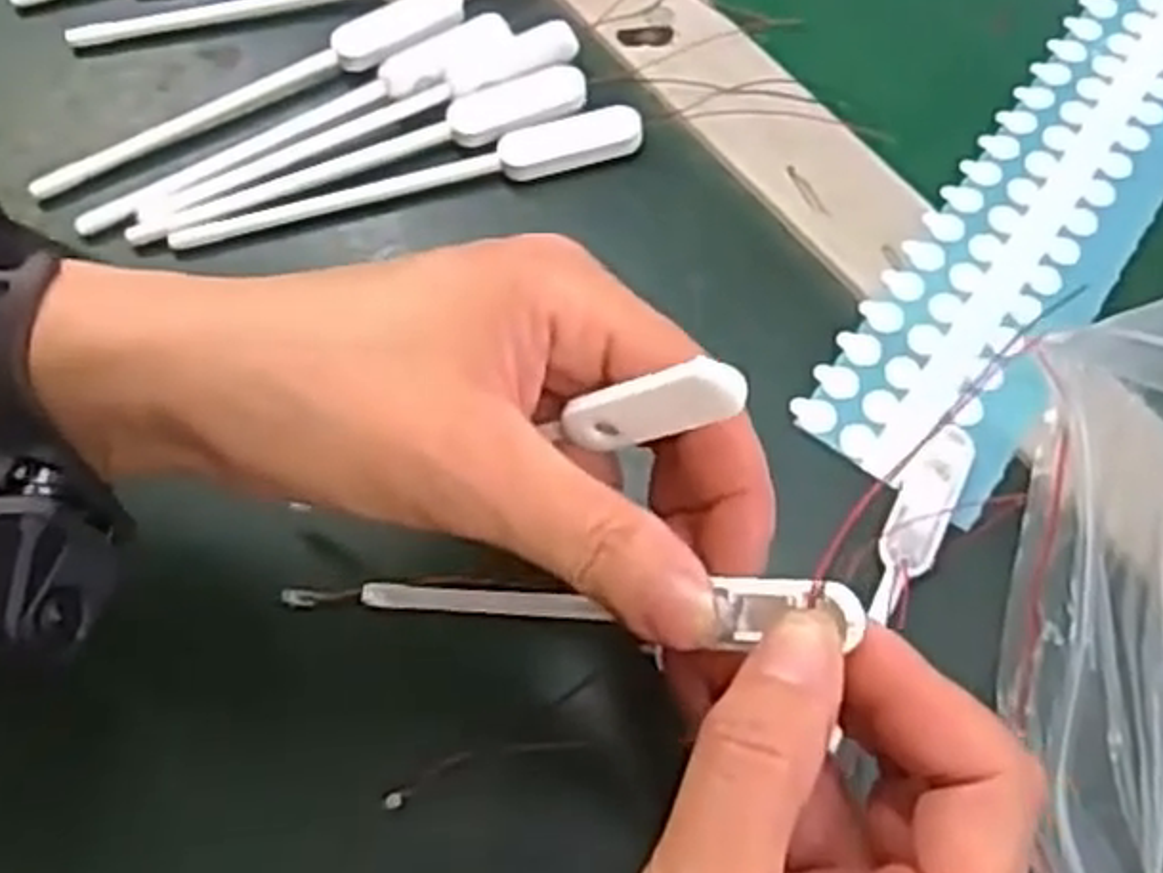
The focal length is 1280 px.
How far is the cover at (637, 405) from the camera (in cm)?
26.3
